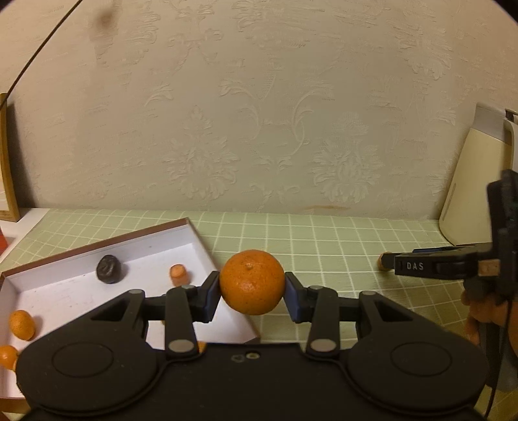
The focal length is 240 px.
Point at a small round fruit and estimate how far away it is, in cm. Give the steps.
Position in the image: (252, 275)
Edges: (219, 282), (285, 282)
Size in pixels = 285 − 219 = 66 px
Physical size ≈ 3.7 cm
Depth = focal length × physical size / size in pixels = 240 × 3.7 / 66 = 13.5 cm
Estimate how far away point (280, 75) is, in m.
0.324
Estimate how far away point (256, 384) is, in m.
0.047
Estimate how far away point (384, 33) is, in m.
0.262
